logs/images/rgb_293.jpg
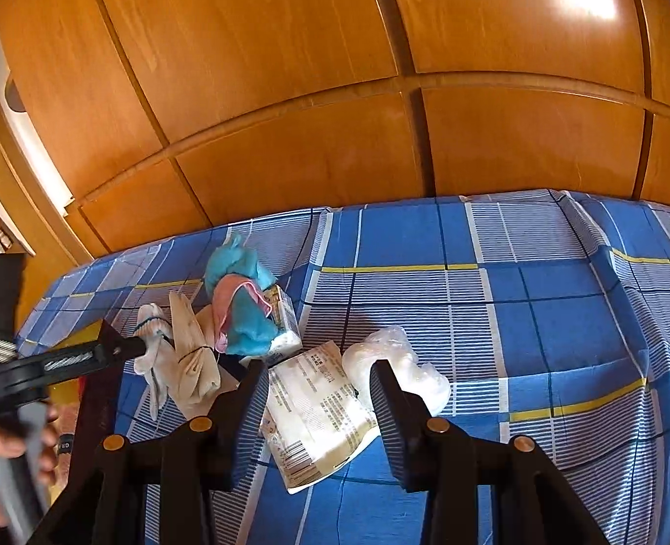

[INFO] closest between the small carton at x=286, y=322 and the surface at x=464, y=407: surface at x=464, y=407
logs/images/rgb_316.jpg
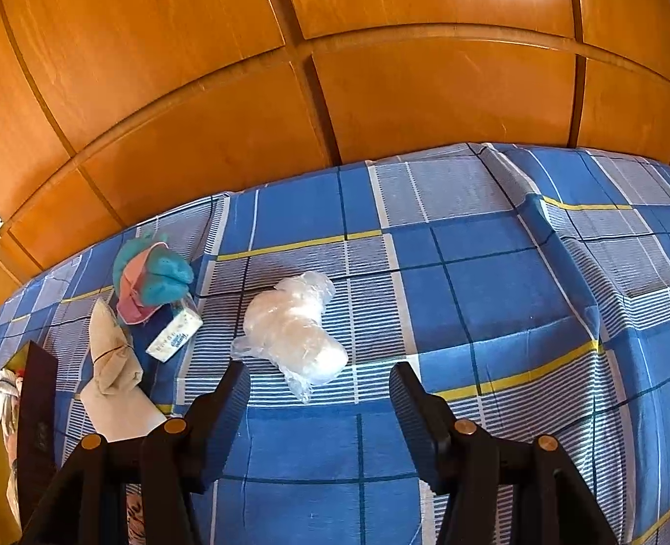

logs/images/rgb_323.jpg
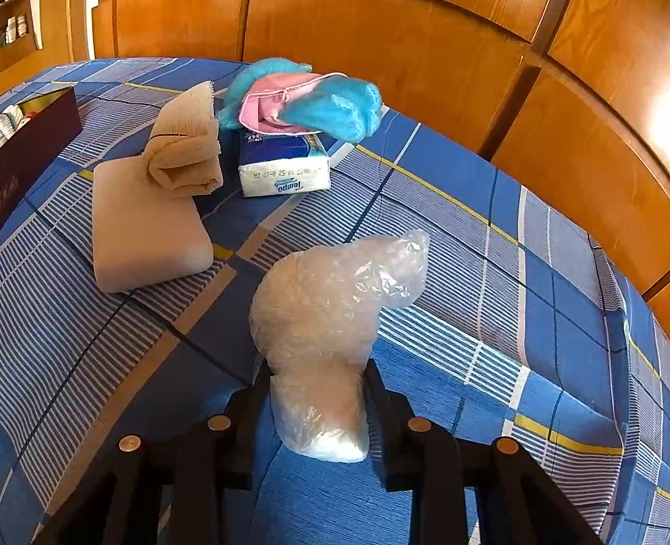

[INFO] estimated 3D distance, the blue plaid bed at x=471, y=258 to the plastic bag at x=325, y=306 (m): 0.144
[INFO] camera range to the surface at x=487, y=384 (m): 0.140
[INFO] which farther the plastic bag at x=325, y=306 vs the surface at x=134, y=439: plastic bag at x=325, y=306
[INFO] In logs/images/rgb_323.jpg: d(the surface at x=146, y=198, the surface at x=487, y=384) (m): 0.202
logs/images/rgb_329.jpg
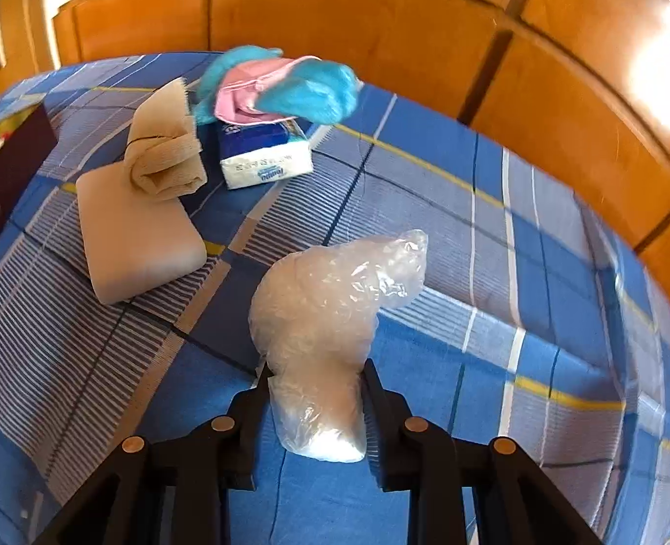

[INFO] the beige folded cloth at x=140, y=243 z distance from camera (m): 0.115
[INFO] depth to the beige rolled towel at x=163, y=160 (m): 0.118
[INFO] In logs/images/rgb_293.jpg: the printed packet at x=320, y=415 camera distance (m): 0.169
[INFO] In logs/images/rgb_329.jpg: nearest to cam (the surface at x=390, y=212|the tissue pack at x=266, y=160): tissue pack at x=266, y=160
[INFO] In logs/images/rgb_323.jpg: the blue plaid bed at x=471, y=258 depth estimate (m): 0.196
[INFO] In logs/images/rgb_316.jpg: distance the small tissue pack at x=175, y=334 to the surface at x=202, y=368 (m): 0.035
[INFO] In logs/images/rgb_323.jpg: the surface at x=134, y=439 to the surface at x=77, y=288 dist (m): 0.102
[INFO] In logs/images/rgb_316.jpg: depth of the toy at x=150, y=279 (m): 0.189
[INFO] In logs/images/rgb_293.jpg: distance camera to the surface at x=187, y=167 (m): 0.428
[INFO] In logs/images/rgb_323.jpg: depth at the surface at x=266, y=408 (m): 0.085
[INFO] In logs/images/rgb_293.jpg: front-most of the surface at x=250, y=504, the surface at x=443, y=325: surface at x=250, y=504
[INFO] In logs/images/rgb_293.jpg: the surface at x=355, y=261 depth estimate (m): 0.320
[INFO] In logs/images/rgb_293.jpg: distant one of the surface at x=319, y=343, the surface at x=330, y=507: surface at x=319, y=343
